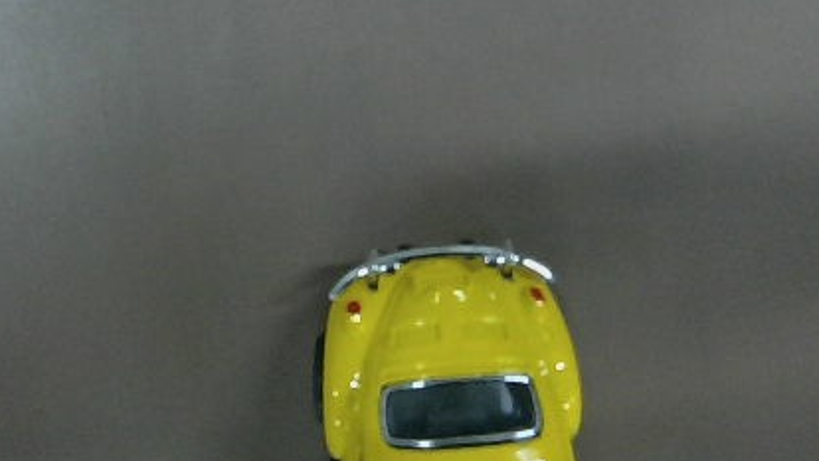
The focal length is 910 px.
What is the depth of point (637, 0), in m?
0.173
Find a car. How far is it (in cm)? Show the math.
Location: (446, 359)
Edge pixels: (330, 456), (572, 450)
Size in pixels = sqrt((572 - 330)^2 + (456 - 450)^2) = 242 px
Real size: about 4.1 cm
Distance = focal length * real size / size in pixels = 910 * 4.1 / 242 = 15.4 cm
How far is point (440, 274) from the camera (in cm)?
16.5
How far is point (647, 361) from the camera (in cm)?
18.3
